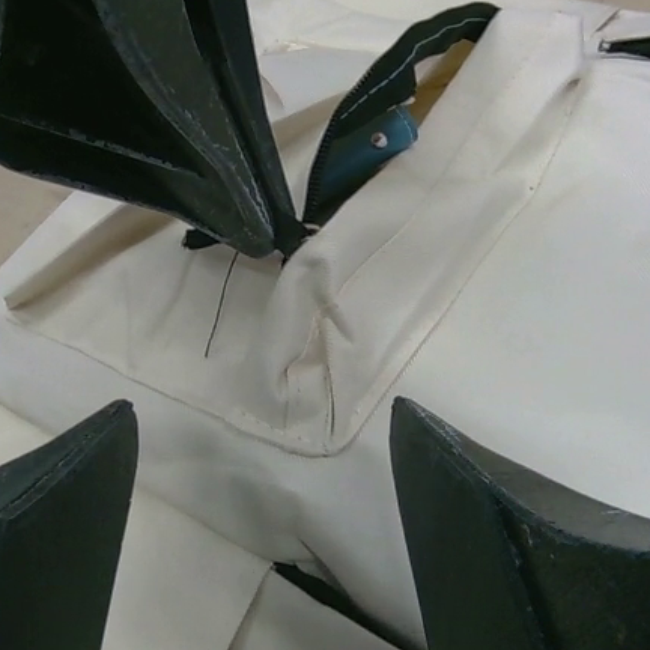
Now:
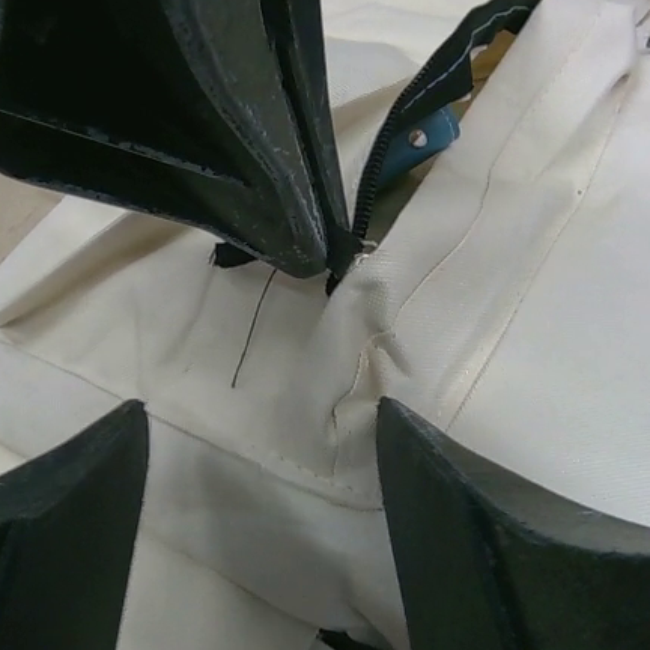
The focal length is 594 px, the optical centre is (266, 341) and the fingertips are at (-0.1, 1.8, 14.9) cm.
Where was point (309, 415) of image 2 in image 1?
[265, 376]
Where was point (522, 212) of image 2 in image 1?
[468, 204]
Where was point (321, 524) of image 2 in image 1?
[275, 469]
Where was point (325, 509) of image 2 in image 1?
[279, 456]
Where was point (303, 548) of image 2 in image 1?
[259, 490]
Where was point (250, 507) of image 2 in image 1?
[215, 457]
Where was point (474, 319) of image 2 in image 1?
[418, 296]
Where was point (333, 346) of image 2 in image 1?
[283, 316]
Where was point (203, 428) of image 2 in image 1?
[180, 391]
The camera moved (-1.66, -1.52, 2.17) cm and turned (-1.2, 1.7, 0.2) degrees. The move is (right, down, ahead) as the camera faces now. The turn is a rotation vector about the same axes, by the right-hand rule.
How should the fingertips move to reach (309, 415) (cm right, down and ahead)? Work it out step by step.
Same point in image 1: (265, 376)
Lens distortion: small
Corrected for the turn = (265, 376) rotated by (1.2, -1.7, -0.2) degrees = (247, 364)
Parallax in x = 247 - 309 = -62 px
Pixels from centre = 247 - 266 = -19 px
Depth = (focal length * move right - pixels from centre * move ahead) / parallax = (594 * (-1.66) - (-19) * 2.17) / (-62) = (-986.04 - (-41.23)) / (-62) = -944.81 / (-62) = 15.2 cm
Right of the camera = (x - centre x) * depth / focal length = (309 - 266) * 15.2 / 594 = 1.1 cm
Down from the camera = (y - centre y) * depth / focal length = (415 - 341) * 15.2 / 594 = 1.9 cm
Offset = (right, down, depth) - fingertips = (1.1, 1.9, 15.2) - (-0.1, 1.8, 14.9) = (1.2, 0.1, 0.3) cm
Would closing now pinch that exact spot? yes
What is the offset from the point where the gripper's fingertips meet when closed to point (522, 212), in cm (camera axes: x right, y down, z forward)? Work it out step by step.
Same point in image 1: (468, 204)
Lens distortion: small
Corrected for the turn = (468, 204) rotated by (1.2, -1.7, -0.2) degrees = (449, 192)
Parallax in x = 449 - 522 = -73 px
Pixels from centre = 449 - 266 = 183 px
Depth = (focal length * move right - pixels from centre * move ahead) / parallax = (594 * (-1.66) - 183 * 2.17) / (-73) = (-986.04 - 397.11) / (-73) = -1383.15 / (-73) = 18.9 cm
Right of the camera = (x - centre x) * depth / focal length = (522 - 266) * 18.9 / 594 = 8.1 cm
Down from the camera = (y - centre y) * depth / focal length = (212 - 341) * 18.9 / 594 = -4.1 cm
Offset = (right, down, depth) - fingertips = (8.1, -4.1, 18.9) - (-0.1, 1.8, 14.9) = (8.2, -5.9, 4.0) cm
Would closing now pinch that exact spot? no
